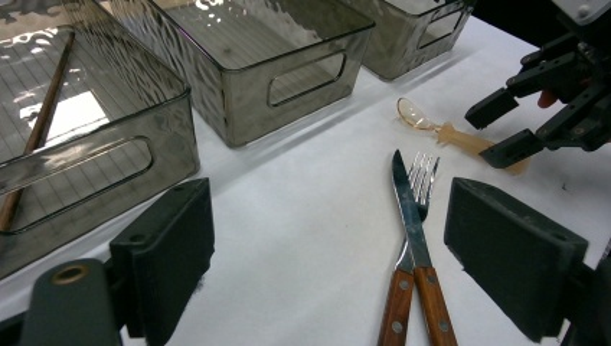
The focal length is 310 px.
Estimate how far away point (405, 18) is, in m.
0.296
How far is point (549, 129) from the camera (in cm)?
22.3
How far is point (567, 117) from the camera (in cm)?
21.6
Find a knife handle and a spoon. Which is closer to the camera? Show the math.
Knife handle: pixel (394, 329), depth ≈ 17.9 cm
Spoon: pixel (474, 144), depth ≈ 28.8 cm
Depths: 17.9 < 28.8
Answer: knife handle
